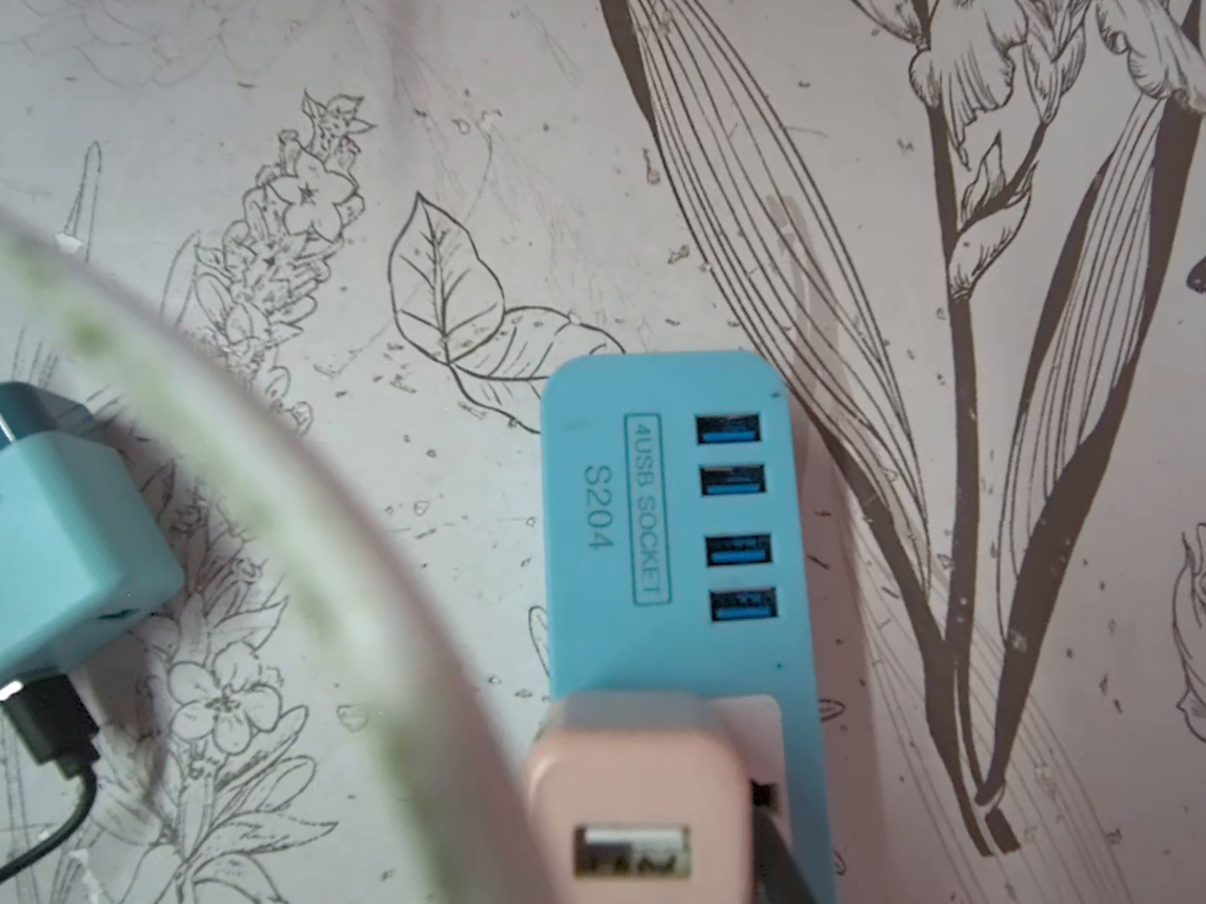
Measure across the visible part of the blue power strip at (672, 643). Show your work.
Real span ≈ 4.8 cm
Edge pixels: (551, 654), (810, 631)
Span in the image = sqrt((810 - 551)^2 + (654 - 631)^2) = 260 px
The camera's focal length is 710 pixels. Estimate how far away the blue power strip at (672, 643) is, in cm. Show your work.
Depth = focal length * real span / span in the image = 710 * 4.8 / 260 = 13.1 cm
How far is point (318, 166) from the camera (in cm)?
17.3
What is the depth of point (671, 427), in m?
0.14
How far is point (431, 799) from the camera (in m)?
0.15
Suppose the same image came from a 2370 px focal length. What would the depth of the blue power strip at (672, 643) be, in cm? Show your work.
Depth = focal length * real span / span in the image = 2370 * 4.8 / 260 = 43.8 cm
